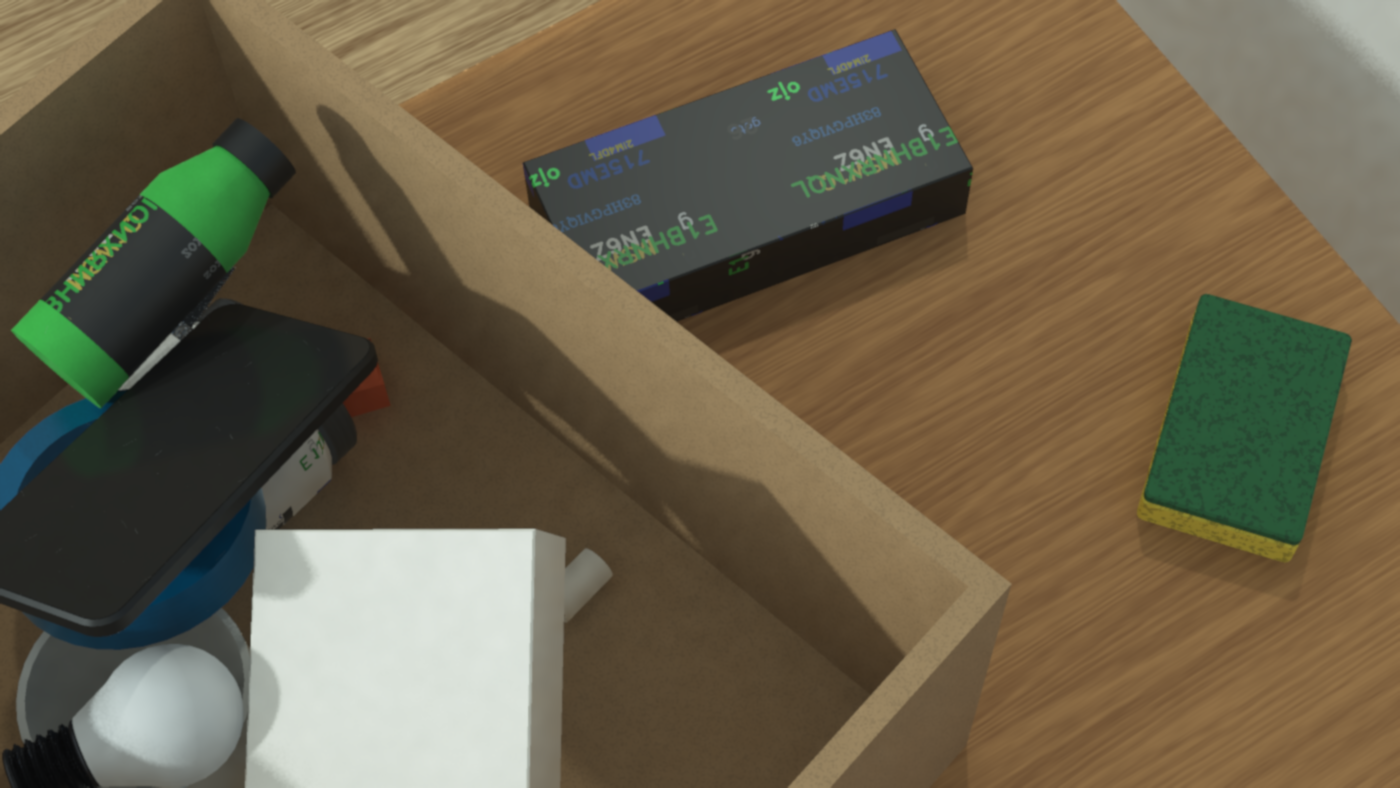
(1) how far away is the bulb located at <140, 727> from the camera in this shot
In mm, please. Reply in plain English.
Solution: The camera is 775 millimeters from the bulb located at <140, 727>.
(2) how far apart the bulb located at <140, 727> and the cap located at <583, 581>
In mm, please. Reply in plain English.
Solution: Somewhere around 214 millimeters.
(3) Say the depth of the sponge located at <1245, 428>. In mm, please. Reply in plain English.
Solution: Depth: 951 millimeters.
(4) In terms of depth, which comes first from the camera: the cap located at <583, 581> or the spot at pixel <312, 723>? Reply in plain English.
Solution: Should be the spot at pixel <312, 723>.
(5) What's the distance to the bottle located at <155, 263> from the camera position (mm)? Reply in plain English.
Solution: I'd estimate 837 millimeters.
